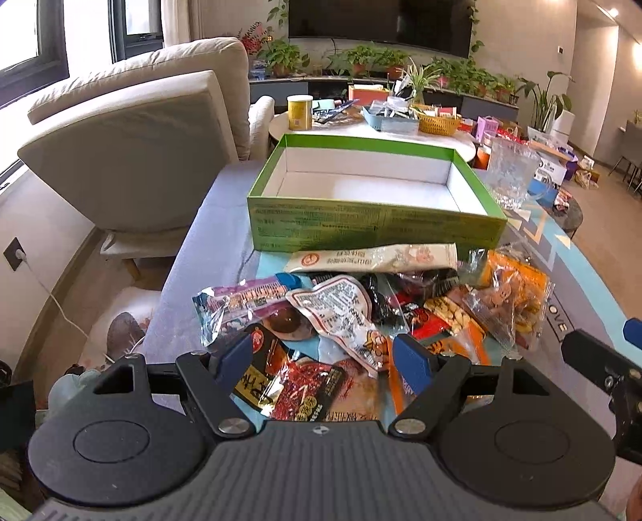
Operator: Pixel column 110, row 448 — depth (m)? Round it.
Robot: 0.04 m
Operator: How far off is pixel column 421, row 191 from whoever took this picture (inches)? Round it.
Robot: 17 in
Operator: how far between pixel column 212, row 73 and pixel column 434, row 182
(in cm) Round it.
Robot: 44 cm
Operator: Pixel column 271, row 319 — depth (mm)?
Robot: 245 mm
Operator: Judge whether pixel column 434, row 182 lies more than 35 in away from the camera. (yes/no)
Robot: no
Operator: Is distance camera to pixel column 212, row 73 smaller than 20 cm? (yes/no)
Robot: no
